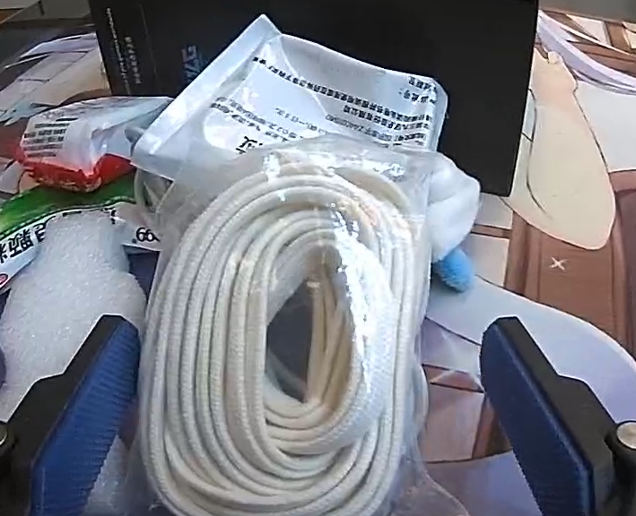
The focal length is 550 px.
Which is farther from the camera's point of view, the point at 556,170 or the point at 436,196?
the point at 556,170

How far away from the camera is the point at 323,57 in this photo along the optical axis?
0.499 feet

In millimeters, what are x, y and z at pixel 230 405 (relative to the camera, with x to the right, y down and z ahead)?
(-17, 29, 103)

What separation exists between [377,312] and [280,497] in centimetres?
4.1

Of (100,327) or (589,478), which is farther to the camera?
(100,327)

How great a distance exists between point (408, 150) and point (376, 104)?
17 millimetres

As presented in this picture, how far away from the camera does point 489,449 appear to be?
123 millimetres

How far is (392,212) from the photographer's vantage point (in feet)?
0.388

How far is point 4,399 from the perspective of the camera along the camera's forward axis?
113 millimetres

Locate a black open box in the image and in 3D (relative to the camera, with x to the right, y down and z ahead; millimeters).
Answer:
(327, 30), at (3, -74, 169)

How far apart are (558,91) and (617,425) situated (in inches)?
8.14

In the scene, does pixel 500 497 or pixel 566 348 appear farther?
pixel 566 348

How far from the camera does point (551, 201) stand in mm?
184

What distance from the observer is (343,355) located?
4.08 inches

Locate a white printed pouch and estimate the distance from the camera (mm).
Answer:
(310, 102), 154 mm

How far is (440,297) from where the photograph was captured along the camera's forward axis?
0.158 metres

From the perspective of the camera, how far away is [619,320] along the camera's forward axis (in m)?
0.145

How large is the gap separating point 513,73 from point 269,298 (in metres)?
0.105

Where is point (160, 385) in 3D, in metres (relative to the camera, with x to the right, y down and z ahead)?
(-0.032, 0.027, 0.108)
